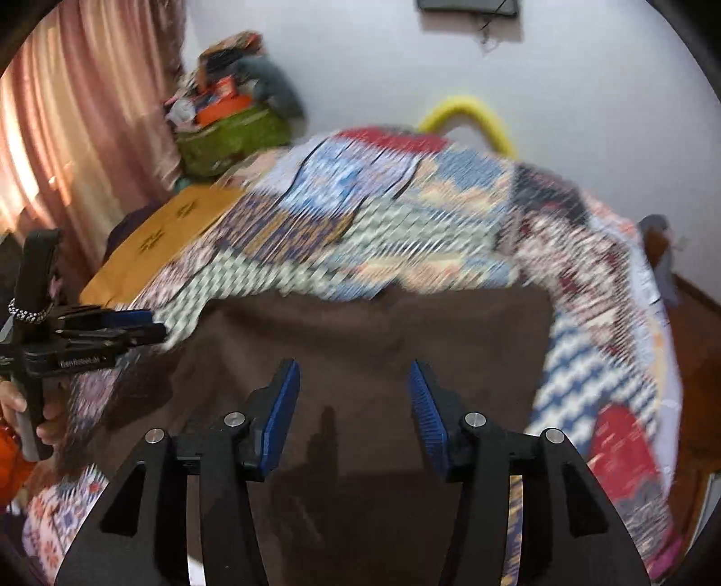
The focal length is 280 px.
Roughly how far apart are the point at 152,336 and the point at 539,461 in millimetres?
272

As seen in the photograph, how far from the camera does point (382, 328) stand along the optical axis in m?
0.217

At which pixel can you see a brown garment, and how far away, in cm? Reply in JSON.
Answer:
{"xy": [361, 360], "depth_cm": 19.9}

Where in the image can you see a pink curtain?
(81,126)

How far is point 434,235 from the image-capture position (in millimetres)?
342

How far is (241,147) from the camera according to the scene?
3.918 ft

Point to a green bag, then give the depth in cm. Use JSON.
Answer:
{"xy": [234, 135], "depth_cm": 113.3}

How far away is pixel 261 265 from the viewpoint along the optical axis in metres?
0.413

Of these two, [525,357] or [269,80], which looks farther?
[269,80]

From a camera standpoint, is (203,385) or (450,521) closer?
(450,521)

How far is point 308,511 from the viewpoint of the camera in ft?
0.412

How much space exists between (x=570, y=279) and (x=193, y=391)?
0.433m

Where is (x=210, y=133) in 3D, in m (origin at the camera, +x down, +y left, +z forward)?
(-0.841, 0.726, 1.098)

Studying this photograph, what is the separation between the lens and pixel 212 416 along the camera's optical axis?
177mm

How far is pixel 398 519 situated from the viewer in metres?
0.115

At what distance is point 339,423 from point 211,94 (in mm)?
1713

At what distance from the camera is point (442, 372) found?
17.6cm

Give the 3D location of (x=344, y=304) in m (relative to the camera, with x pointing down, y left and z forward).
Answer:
(0.005, 0.007, 0.242)

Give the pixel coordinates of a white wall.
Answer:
[586, 90]

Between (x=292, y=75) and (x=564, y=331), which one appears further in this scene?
(x=292, y=75)

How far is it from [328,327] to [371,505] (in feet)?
0.463
